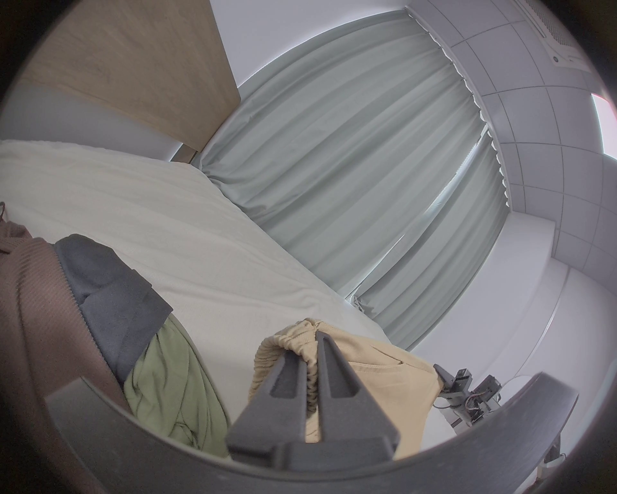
whether point x=440, y=260 is farther from the viewer than point x=297, y=242
Yes or no?
Answer: yes
Estimate, in the real 3D scene, the distance from point x=440, y=260 to point x=297, y=242.
Answer: 1410 mm
how far point x=316, y=263 from point x=301, y=212
Answer: 370 mm
